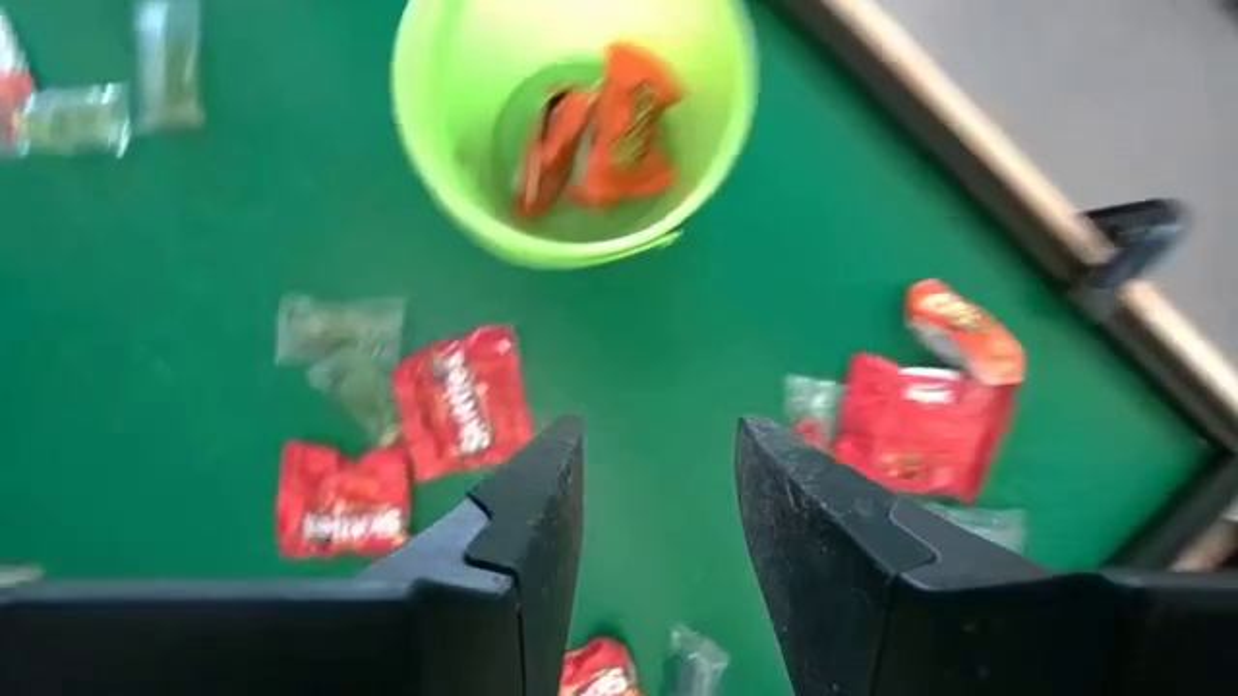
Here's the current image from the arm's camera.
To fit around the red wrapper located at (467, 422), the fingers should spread 0.073m.
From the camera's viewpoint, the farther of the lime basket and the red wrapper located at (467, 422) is the red wrapper.
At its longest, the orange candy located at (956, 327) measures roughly 0.081m.
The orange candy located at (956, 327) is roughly 0.034m across.
